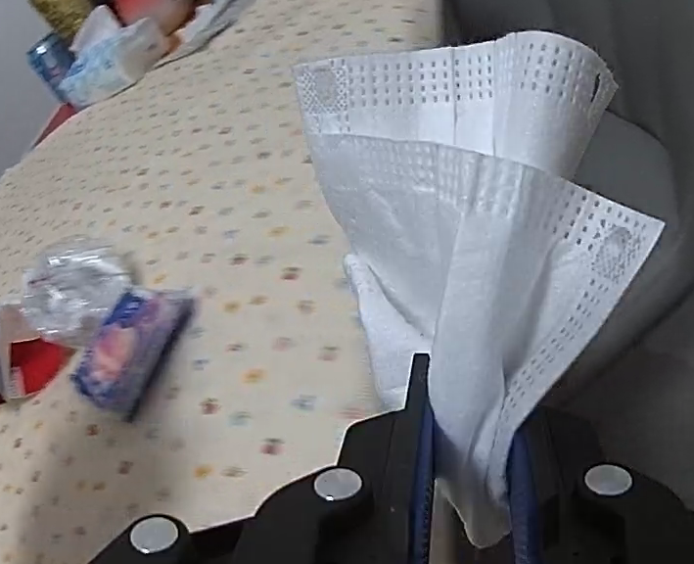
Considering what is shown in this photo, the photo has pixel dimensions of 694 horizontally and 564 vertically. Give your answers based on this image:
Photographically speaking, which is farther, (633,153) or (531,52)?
(633,153)

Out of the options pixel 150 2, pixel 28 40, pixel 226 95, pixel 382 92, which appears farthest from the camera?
pixel 28 40

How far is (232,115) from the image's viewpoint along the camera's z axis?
0.450 m

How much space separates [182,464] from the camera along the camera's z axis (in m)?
0.250

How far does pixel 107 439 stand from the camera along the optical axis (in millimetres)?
290

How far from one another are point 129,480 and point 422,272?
0.689 feet

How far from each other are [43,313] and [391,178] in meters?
0.298

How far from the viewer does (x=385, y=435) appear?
95 millimetres

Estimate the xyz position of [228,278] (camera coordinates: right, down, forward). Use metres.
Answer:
(-0.063, -0.001, 0.316)

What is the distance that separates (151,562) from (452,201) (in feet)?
0.252

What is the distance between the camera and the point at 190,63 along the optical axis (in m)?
0.611

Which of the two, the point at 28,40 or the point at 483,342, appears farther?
the point at 28,40

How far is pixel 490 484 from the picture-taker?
0.101 m

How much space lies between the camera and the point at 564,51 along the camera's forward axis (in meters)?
0.097

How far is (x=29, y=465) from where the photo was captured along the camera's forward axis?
0.317 m

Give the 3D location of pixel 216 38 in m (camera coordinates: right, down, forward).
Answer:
(-0.149, -0.255, 0.604)

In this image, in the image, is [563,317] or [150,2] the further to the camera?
[150,2]

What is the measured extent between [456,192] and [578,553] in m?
0.064

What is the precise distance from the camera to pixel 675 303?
1.724 feet

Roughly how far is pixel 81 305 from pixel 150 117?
0.289m

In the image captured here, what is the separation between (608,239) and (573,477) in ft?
0.136

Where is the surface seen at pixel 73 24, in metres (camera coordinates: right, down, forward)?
(-0.475, -0.404, 0.867)

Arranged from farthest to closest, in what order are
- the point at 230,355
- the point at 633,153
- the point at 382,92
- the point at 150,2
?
the point at 150,2 → the point at 633,153 → the point at 230,355 → the point at 382,92
